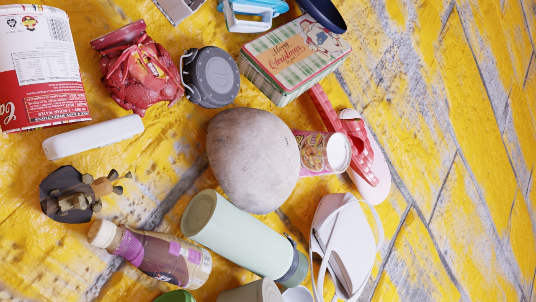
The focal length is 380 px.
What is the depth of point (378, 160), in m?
0.80
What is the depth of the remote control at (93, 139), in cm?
45.9
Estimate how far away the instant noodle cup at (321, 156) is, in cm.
68.8
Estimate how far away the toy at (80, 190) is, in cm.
44.8
